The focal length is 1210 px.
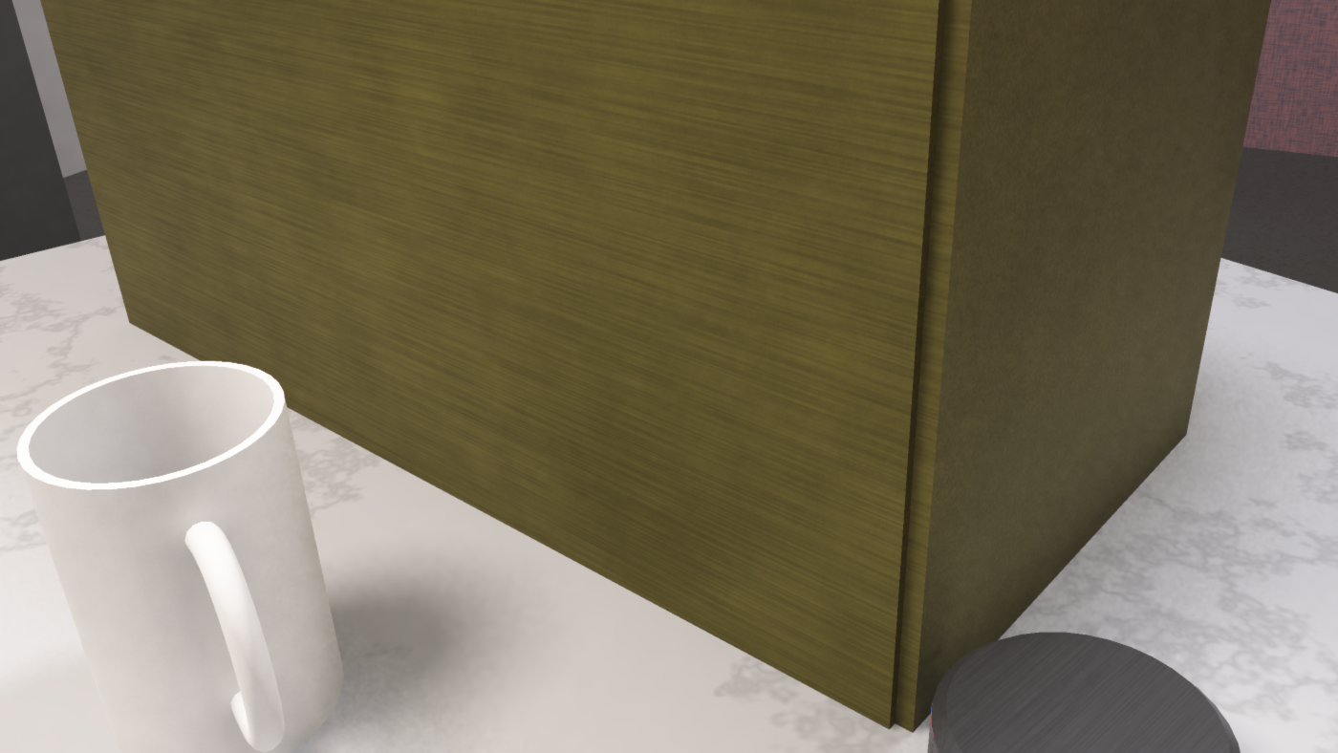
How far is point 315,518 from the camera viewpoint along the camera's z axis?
1.674ft

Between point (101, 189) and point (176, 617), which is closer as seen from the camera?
point (176, 617)

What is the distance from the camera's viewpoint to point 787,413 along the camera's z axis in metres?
0.37

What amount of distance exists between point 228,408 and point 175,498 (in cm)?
6.9

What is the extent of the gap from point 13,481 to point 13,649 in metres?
0.13

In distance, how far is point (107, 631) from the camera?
14.05 inches

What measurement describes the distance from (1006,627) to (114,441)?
31.2 centimetres

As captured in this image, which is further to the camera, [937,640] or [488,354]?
[488,354]

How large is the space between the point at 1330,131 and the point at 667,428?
10.298ft

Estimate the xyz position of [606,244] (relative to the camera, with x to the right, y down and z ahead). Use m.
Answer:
(-0.020, -0.043, 0.393)

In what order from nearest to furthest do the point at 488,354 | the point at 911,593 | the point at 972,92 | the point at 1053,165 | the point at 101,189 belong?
the point at 972,92 → the point at 1053,165 → the point at 911,593 → the point at 488,354 → the point at 101,189

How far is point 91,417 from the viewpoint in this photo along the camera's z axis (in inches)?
15.13

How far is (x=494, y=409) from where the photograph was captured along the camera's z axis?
1.554 ft

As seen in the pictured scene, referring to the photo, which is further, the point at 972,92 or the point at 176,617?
the point at 176,617

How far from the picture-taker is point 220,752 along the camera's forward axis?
0.38m

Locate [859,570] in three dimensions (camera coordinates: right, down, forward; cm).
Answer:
(5.9, 6.0, 37.3)

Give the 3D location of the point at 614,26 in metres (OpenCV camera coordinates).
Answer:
(-0.016, -0.103, 0.354)

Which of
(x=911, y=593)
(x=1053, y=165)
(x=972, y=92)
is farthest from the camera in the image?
(x=911, y=593)

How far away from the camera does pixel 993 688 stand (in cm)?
35.7

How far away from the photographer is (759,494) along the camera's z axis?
1.280ft

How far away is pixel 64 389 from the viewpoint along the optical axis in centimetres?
62.2

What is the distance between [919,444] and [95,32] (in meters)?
0.46

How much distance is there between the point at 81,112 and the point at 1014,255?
0.50 metres
